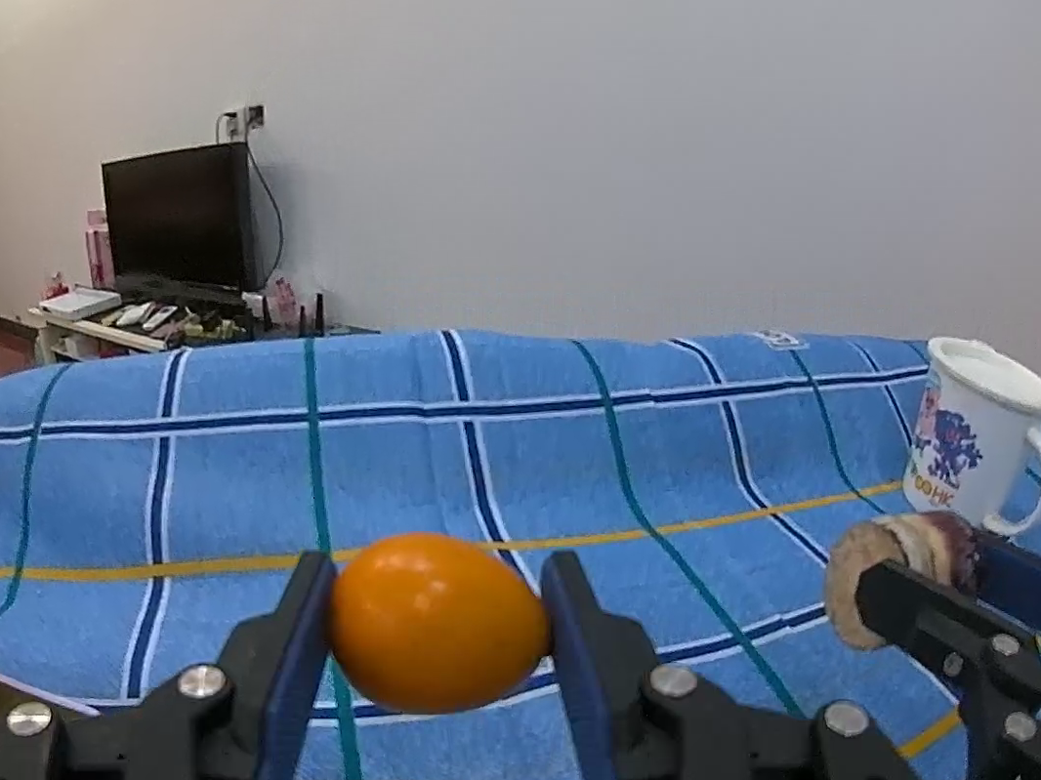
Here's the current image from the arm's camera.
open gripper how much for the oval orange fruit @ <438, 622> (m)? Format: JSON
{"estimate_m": 0.039}
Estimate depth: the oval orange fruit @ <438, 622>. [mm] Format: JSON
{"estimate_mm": 94}
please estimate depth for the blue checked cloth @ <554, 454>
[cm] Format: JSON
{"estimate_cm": 30.1}
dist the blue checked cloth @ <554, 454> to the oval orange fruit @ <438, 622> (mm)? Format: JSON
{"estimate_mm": 216}
